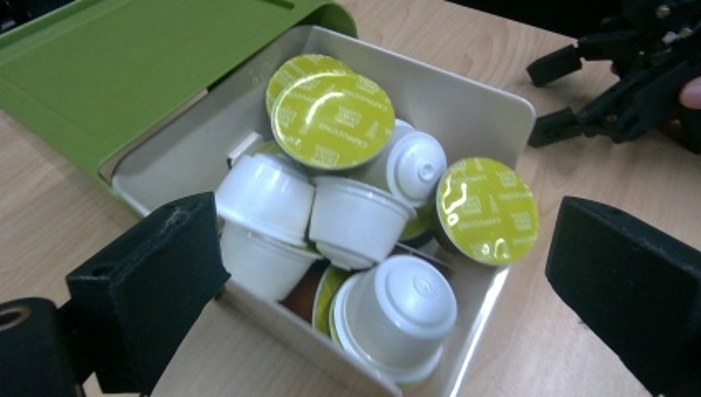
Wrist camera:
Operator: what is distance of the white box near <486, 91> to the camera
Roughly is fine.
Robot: about 0.17 meters
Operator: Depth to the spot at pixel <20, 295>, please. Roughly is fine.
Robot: about 0.23 meters
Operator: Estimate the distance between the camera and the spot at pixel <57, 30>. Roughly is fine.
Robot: about 0.19 meters
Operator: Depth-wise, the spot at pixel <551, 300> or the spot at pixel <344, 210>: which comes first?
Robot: the spot at pixel <344, 210>
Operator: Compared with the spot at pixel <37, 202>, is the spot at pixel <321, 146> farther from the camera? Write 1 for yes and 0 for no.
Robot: 0
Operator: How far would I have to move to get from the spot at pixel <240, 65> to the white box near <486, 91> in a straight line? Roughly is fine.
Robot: about 0.12 meters
